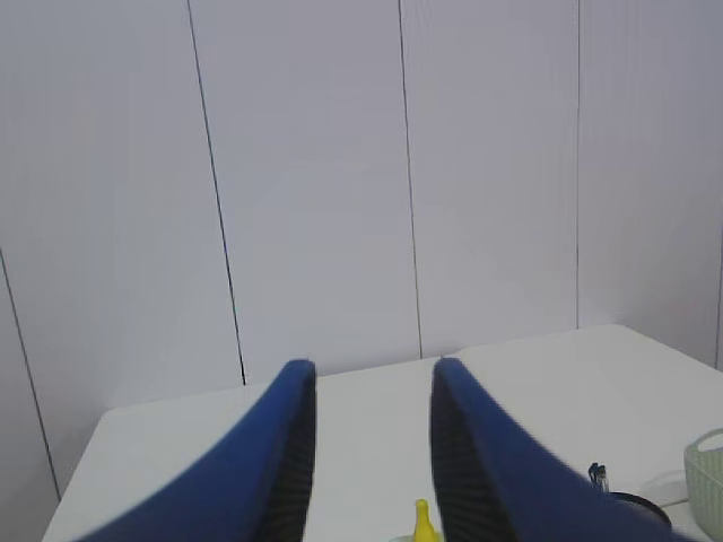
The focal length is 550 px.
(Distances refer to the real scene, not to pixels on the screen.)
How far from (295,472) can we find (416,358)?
1.231 metres

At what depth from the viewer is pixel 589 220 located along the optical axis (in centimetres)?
131.0

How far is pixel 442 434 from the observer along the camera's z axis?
0.338ft

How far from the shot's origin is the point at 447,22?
3.691 feet

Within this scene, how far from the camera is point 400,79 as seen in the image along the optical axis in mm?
1133

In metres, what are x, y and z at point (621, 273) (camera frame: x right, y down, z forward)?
(0.634, 0.050, 1.368)

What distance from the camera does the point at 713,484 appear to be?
653mm

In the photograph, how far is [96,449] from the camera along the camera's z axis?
101.9 centimetres

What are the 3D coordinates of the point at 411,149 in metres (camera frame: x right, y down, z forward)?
(0.104, -0.219, 1.174)

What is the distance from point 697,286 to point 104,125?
4.665ft

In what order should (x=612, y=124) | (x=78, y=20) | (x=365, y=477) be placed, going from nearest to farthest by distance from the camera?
(x=365, y=477), (x=78, y=20), (x=612, y=124)

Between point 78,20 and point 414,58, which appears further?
point 414,58

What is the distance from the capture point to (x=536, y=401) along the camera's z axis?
1.053 metres

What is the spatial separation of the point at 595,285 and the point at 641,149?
33.2cm

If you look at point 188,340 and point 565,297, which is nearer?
point 188,340

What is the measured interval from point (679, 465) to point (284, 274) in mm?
776

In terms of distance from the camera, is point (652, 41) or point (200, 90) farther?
point (652, 41)

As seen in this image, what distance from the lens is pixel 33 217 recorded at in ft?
3.426

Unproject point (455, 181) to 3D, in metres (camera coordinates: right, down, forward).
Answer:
(0.204, -0.157, 1.213)

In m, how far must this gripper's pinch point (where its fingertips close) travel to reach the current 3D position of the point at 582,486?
0.054

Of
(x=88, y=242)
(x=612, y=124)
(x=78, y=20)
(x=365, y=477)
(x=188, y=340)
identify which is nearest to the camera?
(x=365, y=477)

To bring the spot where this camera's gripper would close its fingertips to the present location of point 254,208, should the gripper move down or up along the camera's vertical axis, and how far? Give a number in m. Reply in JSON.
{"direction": "up", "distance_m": 0.123}

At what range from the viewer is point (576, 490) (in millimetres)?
71

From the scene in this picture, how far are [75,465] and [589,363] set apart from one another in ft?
3.659

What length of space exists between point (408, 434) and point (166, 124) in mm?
721

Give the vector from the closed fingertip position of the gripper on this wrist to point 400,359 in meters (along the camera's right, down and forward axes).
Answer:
(0.086, 0.217, 1.173)

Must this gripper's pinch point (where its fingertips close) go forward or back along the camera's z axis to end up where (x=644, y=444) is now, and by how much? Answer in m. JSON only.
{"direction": "forward", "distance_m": 0.774}
